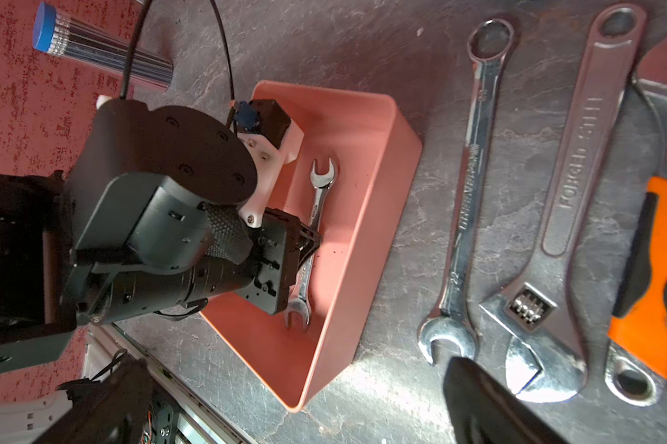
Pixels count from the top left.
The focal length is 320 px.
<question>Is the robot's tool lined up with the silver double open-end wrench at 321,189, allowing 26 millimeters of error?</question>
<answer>no</answer>
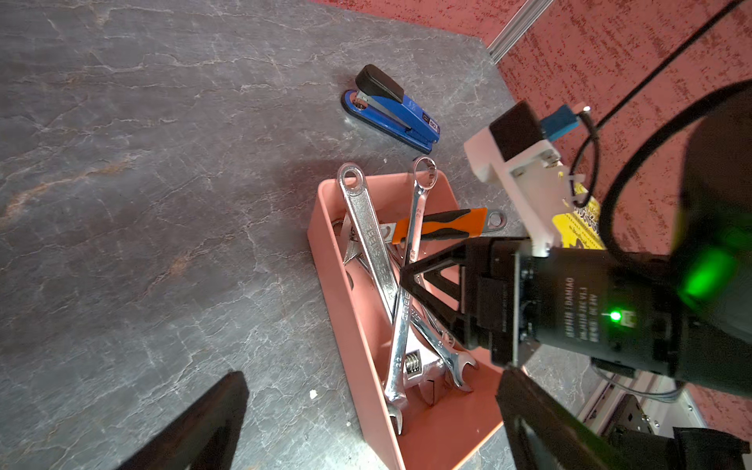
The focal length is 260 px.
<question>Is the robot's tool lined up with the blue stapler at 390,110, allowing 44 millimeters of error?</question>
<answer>no</answer>
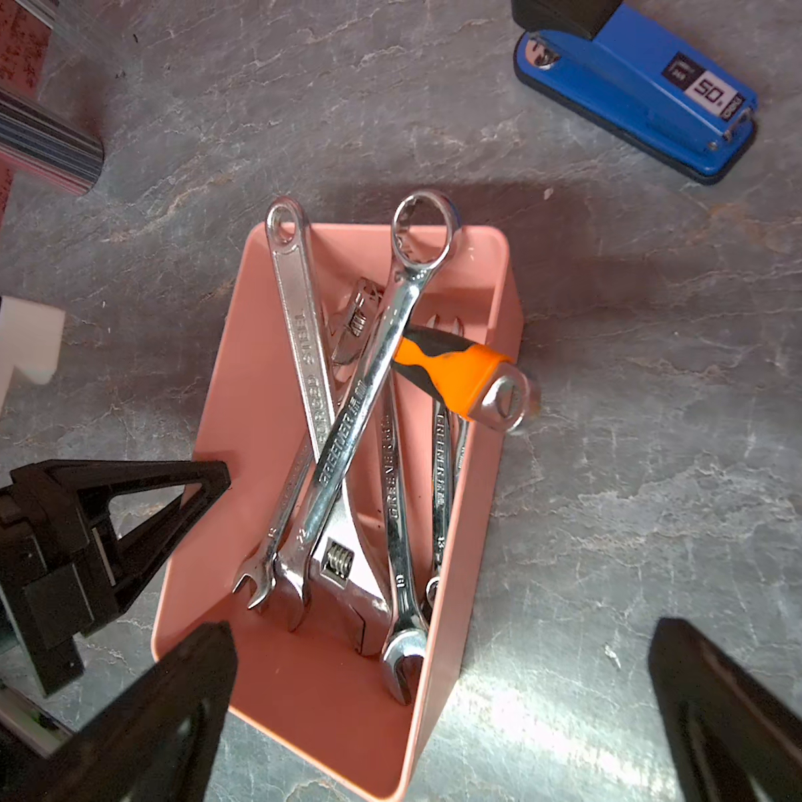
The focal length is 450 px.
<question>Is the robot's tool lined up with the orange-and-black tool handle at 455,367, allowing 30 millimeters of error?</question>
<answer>yes</answer>
